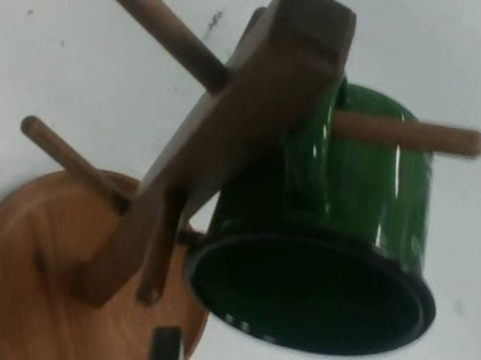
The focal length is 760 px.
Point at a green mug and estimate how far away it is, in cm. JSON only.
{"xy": [308, 261], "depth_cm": 31.9}
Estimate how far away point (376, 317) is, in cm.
29.6
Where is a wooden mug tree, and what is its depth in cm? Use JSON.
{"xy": [77, 261], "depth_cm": 47.4}
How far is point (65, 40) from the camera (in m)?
0.533
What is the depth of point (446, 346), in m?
0.561
